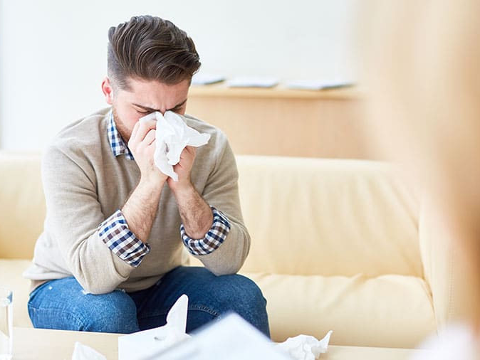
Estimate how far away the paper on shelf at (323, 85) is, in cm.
668.1
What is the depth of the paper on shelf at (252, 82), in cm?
667.7
